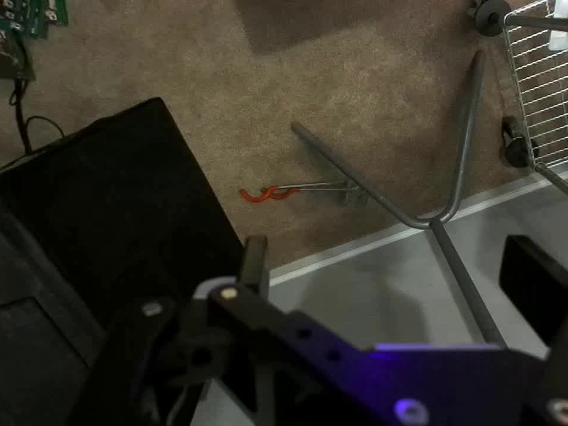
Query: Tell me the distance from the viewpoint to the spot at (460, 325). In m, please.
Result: 0.979 m
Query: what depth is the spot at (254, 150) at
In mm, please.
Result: 1387 mm
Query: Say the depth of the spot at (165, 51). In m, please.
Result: 1.274 m
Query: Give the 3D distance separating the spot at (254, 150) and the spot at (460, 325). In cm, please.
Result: 79.1 cm
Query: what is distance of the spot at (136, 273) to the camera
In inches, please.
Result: 37.6 in
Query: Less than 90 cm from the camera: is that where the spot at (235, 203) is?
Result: No
